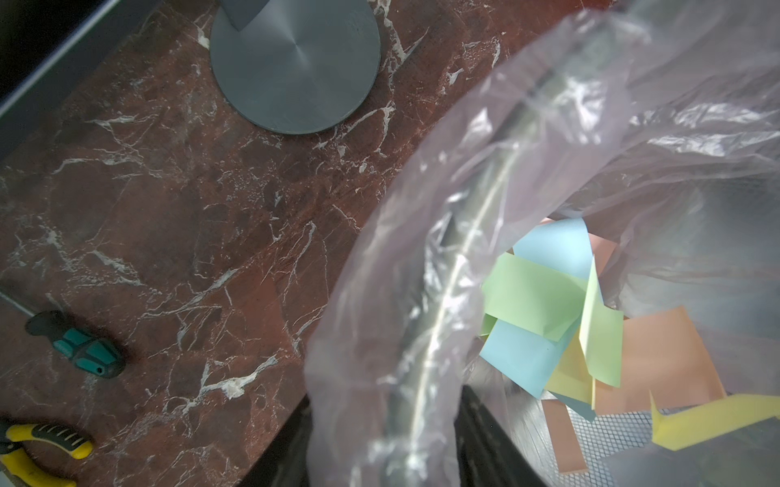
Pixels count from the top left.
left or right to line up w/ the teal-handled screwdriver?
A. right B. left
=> B
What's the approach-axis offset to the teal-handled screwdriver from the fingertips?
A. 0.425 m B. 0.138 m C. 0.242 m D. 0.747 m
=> B
